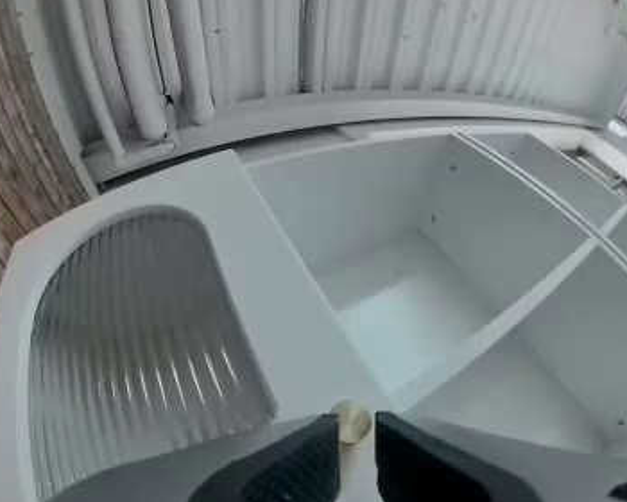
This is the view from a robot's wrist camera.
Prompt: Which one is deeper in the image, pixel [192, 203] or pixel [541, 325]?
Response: pixel [541, 325]

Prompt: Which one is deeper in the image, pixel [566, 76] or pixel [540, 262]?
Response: pixel [566, 76]

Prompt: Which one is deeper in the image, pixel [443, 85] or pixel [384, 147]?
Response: pixel [443, 85]

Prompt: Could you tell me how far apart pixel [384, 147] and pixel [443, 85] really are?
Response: 160.7 cm

